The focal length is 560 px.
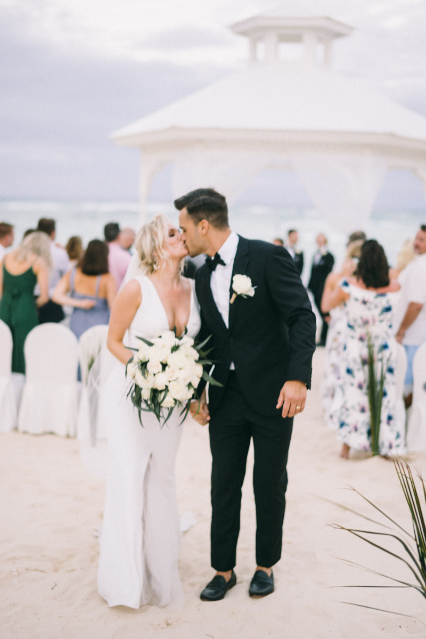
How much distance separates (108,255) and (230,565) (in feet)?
11.6

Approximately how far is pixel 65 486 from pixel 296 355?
8.32ft

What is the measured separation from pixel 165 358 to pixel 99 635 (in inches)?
50.9

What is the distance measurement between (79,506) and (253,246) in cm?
235

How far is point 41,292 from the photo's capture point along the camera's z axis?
572cm

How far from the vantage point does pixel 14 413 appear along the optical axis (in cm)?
530

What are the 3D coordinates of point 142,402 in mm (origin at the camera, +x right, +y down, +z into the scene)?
(-331, 389, 2613)

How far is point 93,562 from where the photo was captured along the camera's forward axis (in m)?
3.18

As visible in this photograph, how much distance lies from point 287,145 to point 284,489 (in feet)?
22.1

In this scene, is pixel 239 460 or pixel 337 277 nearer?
pixel 239 460

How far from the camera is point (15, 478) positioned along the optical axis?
4305mm

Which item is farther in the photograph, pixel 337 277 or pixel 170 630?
pixel 337 277

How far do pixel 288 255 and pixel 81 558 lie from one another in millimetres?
2097

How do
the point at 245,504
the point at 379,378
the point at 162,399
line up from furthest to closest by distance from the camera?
the point at 379,378 > the point at 245,504 > the point at 162,399

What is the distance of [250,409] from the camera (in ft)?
8.92

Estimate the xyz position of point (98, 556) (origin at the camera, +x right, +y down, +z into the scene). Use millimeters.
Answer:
(-665, 1381, 3240)

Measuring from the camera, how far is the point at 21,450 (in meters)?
4.84

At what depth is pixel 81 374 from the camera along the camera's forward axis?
5.47 metres

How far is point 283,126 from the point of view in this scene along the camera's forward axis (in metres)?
8.21

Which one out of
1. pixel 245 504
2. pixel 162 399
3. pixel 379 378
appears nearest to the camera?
pixel 162 399

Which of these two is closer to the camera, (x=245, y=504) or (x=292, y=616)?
(x=292, y=616)

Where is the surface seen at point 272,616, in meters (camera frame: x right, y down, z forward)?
(0.29, 1.44, 2.69)

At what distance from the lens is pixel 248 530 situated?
12.0 feet
